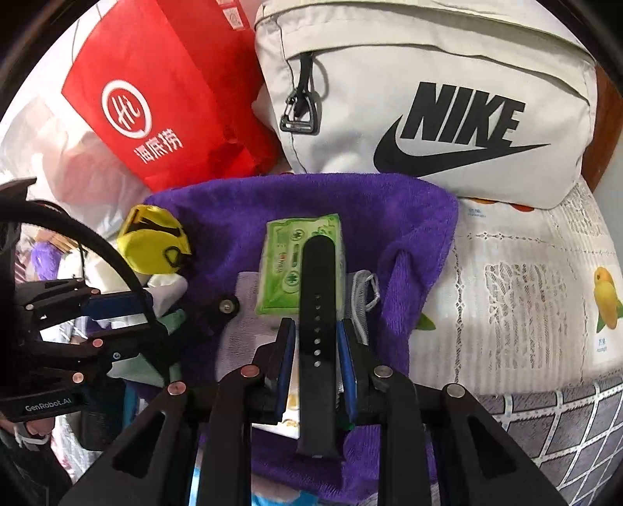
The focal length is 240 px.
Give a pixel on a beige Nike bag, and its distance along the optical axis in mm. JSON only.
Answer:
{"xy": [428, 97], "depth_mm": 112}

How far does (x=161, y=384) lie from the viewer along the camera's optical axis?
14.5 cm

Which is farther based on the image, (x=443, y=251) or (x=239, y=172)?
(x=239, y=172)

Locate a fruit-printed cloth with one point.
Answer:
(526, 292)

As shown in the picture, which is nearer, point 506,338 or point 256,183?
point 506,338

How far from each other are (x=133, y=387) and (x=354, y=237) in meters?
0.222

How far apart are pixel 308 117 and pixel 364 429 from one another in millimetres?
202

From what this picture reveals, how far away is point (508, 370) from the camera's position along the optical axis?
0.110m

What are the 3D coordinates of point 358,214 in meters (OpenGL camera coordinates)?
(0.031, 0.037, -0.172)

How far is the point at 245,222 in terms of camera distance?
21.9 centimetres

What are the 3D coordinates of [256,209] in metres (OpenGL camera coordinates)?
(-0.055, 0.052, -0.213)

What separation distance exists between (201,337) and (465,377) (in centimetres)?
19.1

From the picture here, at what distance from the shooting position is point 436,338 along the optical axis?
138 millimetres

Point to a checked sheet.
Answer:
(545, 428)

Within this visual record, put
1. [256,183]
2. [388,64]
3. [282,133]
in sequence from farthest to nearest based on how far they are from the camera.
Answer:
[256,183], [282,133], [388,64]

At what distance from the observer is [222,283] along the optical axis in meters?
0.199

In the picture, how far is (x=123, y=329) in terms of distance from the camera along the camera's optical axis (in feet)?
0.341

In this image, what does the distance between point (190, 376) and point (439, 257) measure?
0.198 meters

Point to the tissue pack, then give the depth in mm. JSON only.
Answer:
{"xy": [284, 264], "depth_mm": 153}

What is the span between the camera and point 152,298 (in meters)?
0.143

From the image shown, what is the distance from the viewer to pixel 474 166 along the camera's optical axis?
13.6 centimetres
